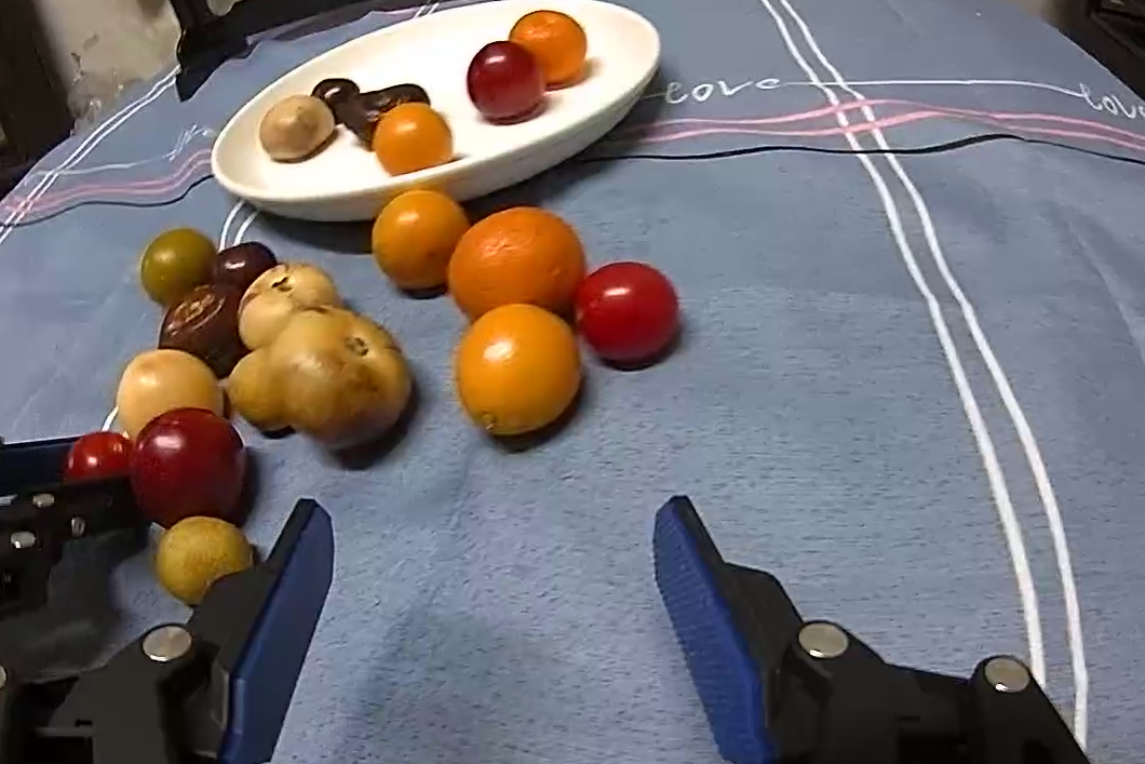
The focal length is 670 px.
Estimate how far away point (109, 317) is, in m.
0.30
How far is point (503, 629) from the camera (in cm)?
14.8
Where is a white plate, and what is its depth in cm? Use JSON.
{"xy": [430, 50], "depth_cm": 43.0}
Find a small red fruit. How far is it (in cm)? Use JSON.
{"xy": [628, 308], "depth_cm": 19.2}
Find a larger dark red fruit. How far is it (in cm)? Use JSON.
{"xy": [190, 459], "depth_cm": 17.6}
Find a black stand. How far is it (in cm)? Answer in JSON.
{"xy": [214, 35], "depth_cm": 62.7}
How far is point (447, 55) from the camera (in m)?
0.42
